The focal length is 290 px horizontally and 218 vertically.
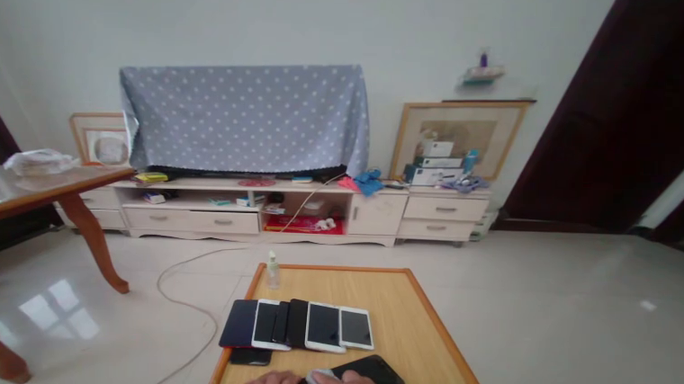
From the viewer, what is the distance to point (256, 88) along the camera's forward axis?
1704mm

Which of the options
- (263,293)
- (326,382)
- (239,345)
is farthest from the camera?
(263,293)

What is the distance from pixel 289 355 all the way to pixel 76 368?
983mm

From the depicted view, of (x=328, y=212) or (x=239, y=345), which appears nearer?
(x=239, y=345)

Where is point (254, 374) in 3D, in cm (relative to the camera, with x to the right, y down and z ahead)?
(-14.1, 40.0, 38.2)

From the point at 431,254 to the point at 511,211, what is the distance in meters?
0.752

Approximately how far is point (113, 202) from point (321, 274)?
1.839 metres

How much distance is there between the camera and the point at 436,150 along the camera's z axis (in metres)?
1.964

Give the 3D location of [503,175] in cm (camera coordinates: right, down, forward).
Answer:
(103.7, -9.7, 221.3)

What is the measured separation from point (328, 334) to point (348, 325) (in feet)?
0.177

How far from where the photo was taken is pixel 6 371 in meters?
0.605

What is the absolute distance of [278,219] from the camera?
6.860 ft

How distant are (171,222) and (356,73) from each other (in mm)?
1564

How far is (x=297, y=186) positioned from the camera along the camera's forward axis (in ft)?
5.984

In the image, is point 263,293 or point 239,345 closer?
point 239,345

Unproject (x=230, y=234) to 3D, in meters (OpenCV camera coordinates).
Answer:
(-0.757, 0.376, 1.817)

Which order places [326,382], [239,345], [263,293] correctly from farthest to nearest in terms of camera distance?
[263,293]
[239,345]
[326,382]

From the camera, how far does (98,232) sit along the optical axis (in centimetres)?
103.5

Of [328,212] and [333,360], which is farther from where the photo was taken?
[328,212]

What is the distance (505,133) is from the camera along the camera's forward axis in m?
2.120

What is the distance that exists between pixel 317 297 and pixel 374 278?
0.197 meters

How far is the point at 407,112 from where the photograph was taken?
80.54 inches

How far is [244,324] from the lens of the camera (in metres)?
0.477
